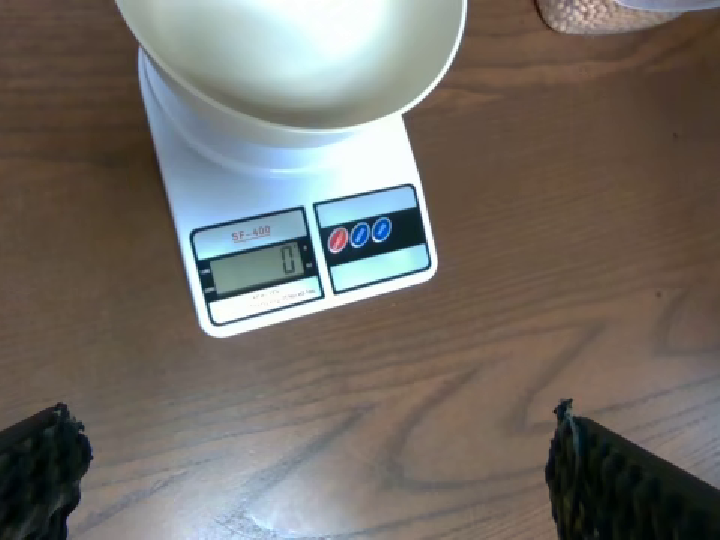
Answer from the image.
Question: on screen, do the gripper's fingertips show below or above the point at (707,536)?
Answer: above

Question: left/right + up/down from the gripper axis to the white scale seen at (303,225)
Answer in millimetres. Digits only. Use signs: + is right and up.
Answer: -11, -31

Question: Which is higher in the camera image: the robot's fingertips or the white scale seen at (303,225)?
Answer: the white scale seen at (303,225)

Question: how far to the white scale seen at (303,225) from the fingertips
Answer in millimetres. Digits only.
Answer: 201

